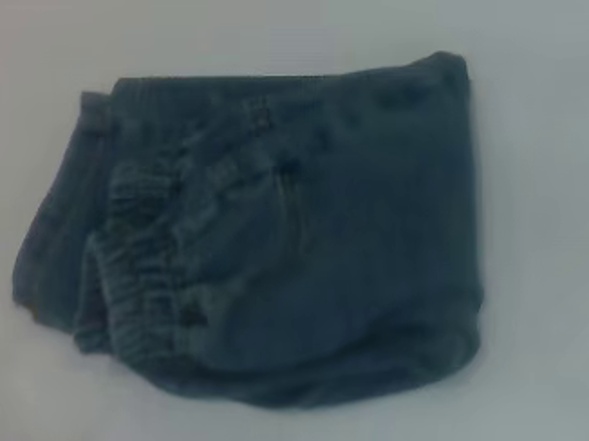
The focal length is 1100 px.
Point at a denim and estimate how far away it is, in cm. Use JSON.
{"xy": [261, 241], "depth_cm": 64.7}
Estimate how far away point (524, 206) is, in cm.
66.4
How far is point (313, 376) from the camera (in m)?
0.625
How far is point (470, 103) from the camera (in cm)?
68.8
